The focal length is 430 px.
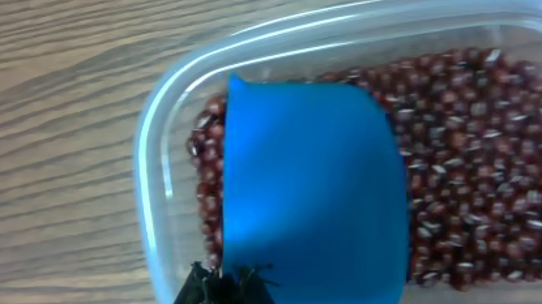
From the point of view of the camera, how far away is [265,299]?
0.251 feet

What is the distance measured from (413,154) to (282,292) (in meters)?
0.09

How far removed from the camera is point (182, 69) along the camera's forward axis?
0.14m

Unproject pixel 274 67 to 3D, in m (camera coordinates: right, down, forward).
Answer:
(0.001, -0.031, 0.154)

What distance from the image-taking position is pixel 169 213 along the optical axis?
145 mm

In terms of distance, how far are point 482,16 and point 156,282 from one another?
137mm

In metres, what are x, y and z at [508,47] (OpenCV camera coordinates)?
(0.083, -0.037, 0.154)

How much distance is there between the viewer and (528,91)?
0.16m

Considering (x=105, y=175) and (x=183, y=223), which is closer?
(x=183, y=223)

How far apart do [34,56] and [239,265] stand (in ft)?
0.61

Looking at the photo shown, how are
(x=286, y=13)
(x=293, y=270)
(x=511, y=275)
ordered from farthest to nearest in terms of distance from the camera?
(x=286, y=13) → (x=511, y=275) → (x=293, y=270)

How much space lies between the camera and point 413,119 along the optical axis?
17.0 centimetres

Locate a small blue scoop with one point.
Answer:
(311, 212)

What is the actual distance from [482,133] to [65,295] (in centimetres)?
21.5

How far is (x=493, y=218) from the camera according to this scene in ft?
0.54

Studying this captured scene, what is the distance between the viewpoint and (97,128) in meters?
0.22

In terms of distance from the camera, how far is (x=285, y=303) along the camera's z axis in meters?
0.11

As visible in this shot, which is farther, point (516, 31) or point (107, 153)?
point (107, 153)
